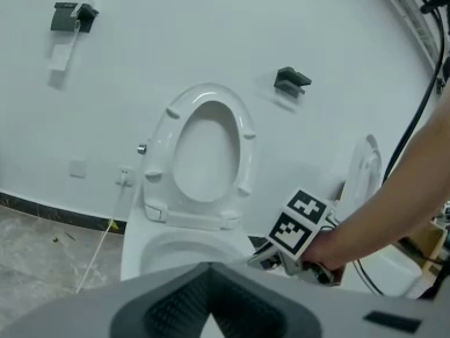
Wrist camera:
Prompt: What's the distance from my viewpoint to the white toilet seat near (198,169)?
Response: The white toilet seat near (198,169) sits about 0.57 meters away.

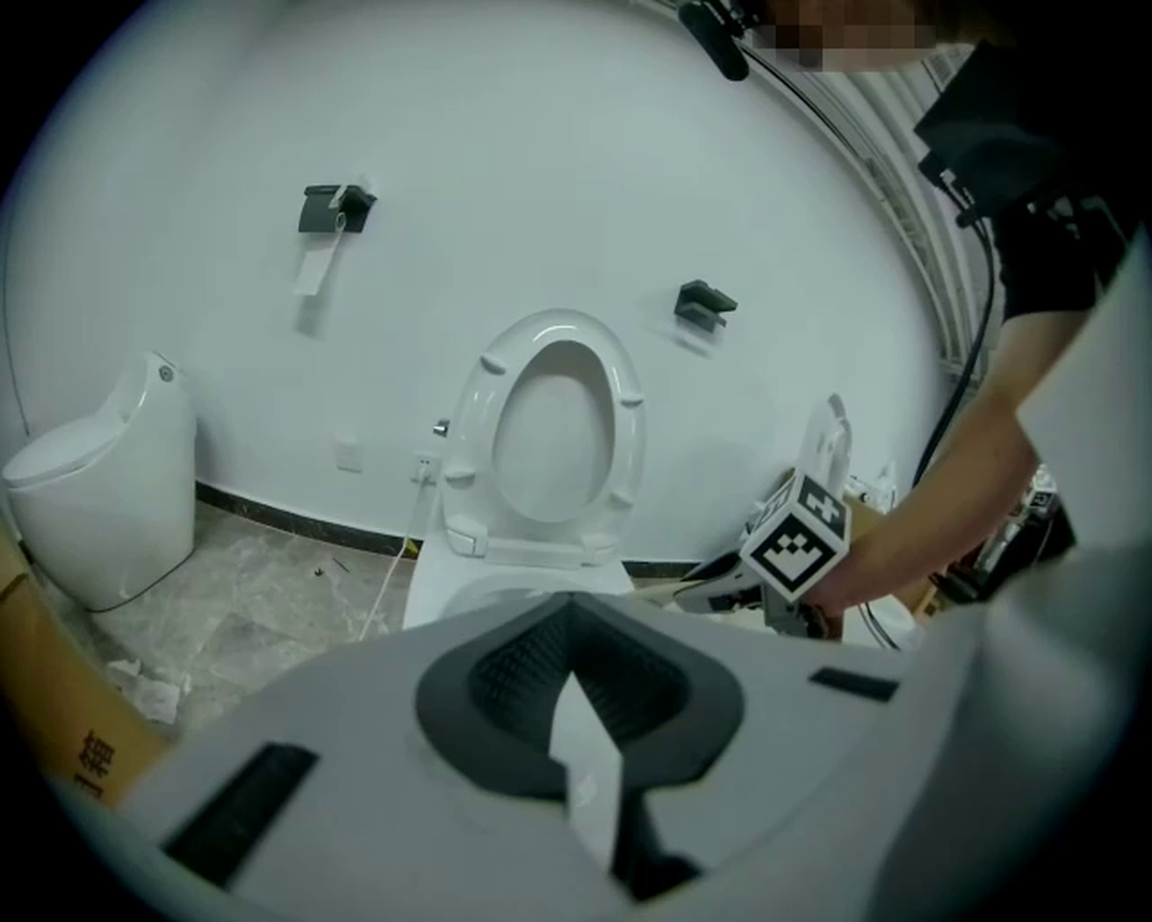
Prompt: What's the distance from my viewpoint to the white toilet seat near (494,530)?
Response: The white toilet seat near (494,530) sits about 0.45 meters away.

